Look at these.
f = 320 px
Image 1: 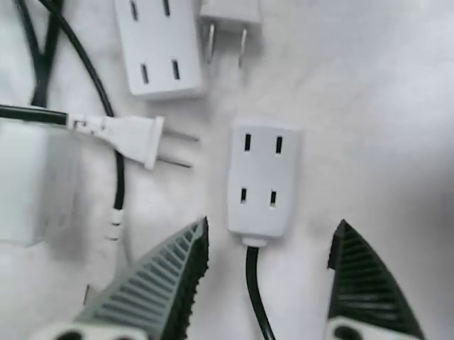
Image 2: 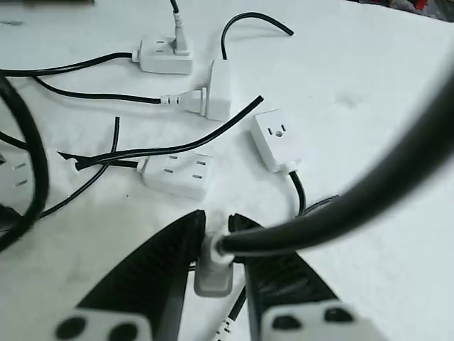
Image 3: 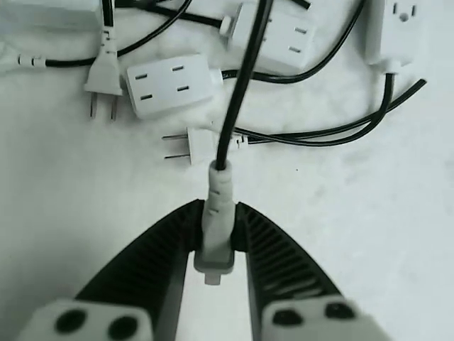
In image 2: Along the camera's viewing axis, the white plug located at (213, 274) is 120 mm out.
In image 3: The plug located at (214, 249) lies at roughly 124 mm from the camera.
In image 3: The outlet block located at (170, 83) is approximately 29 mm in width.
